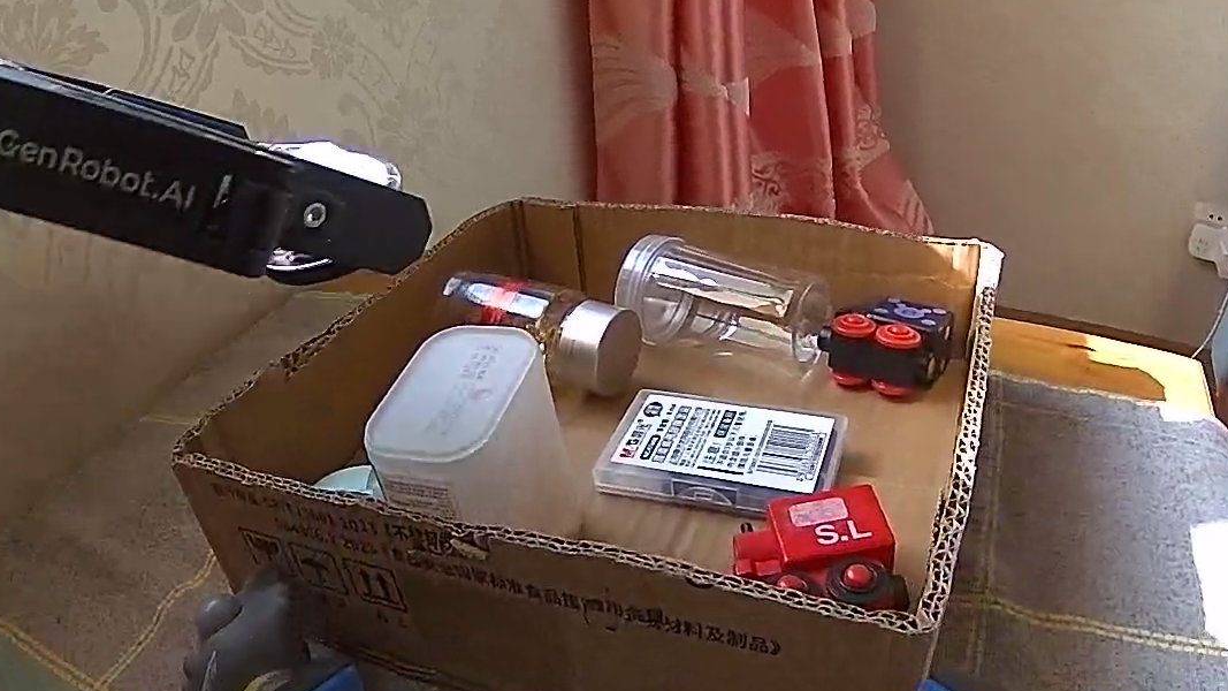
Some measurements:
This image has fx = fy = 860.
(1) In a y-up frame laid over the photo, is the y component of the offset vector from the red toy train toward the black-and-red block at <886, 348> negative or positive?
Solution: positive
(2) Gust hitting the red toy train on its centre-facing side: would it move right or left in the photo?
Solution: right
